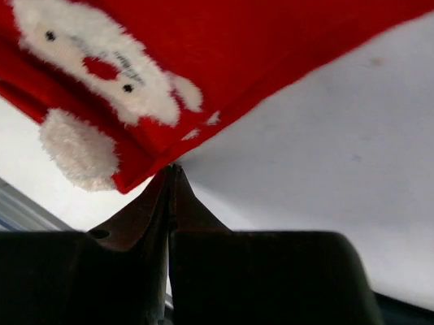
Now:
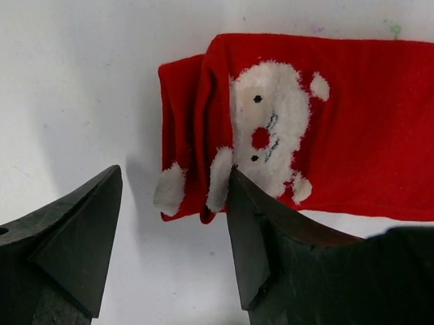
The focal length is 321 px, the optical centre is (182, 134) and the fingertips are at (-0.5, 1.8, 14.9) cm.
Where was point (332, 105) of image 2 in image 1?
out of view
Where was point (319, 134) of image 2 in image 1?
[121, 14]
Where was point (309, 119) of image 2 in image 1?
[95, 9]
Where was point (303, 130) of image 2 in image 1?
[113, 24]
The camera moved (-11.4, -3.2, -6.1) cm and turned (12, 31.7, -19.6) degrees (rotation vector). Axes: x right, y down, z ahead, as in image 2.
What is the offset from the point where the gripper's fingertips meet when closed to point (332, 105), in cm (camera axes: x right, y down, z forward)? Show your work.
Same point in image 1: out of view, so can't triangulate
Estimated depth ≈ 12.9 cm
Right of the camera = (x − centre x) × depth / focal length = (332 − 182) × 12.9 / 321 = 6.0 cm
Down from the camera = (y − centre y) × depth / focal length = (105 − 134) × 12.9 / 321 = -1.2 cm
From the fingertips = (right, down, depth) − fingertips = (6.0, -1.2, 12.9) − (-0.5, 1.8, 14.9) = (6.5, -3.0, -2.0) cm
Between the fingers? no
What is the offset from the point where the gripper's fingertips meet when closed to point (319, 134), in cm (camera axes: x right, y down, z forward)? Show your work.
Same point in image 1: (121, 14)
Lens distortion: small
Without the rotation = (121, 14) rotated by (-12, -31.7, 19.6) degrees = (-45, 15)
Parallax in x = -45 − 319 = -364 px
Pixels from centre = -45 − 182 = -227 px
Depth = (focal length × move right − pixels from centre × move ahead) / parallax = (321 × (-11.4) − (-227) × (-6.1)) / (-364) = (-3659.4 − 1384.7) / (-364) = -5044.1 / (-364) = 13.9 cm
Right of the camera = (x − centre x) × depth / focal length = (319 − 182) × 13.9 / 321 = 5.9 cm
Down from the camera = (y − centre y) × depth / focal length = (134 − 134) × 13.9 / 321 = 0.0 cm
From the fingertips = (right, down, depth) − fingertips = (5.9, 0.0, 13.9) − (-0.5, 1.8, 14.9) = (6.4, -1.8, -1.0) cm
Between the fingers? no
